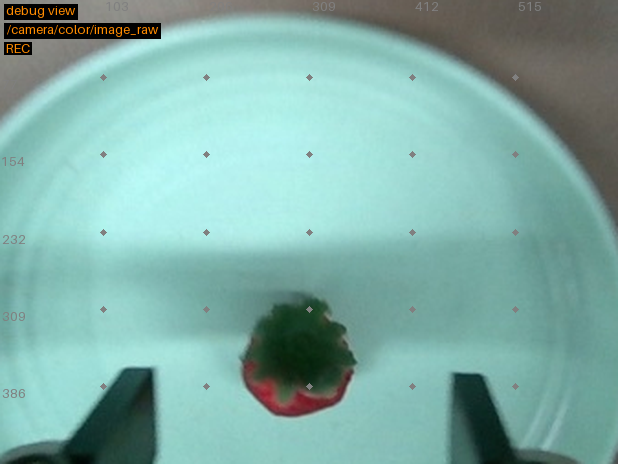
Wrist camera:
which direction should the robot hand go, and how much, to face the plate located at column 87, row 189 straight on 6.4cm left; 5.0cm up
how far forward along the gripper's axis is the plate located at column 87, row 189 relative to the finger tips approximately 4.4cm
